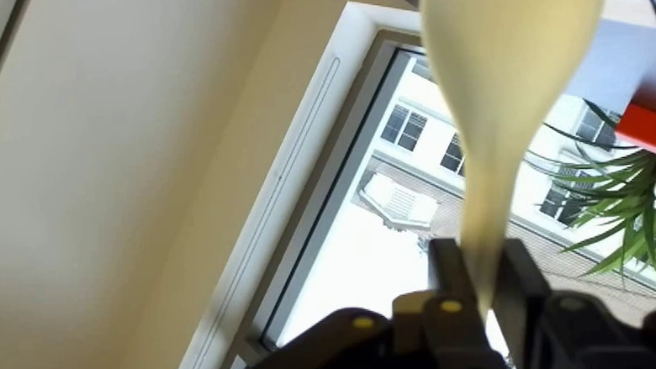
distance from camera to the spot at pixel [363, 37] (feet)? 5.6
Give me the depth of the spot at pixel [242, 188]. Use feet. 5.6
Measure the spot at pixel [242, 188] to the spot at pixel [221, 235], straight line. Use feet. 0.5
How far from the camera would you say the spot at pixel [390, 151] is (feet)? 6.0
For the spot at pixel [404, 326] and the spot at pixel [221, 235], which is farther from the camera? spot at pixel [221, 235]
Tell me how far into the scene the spot at pixel [235, 361] sits, measured from the camera. Use feet. 5.7
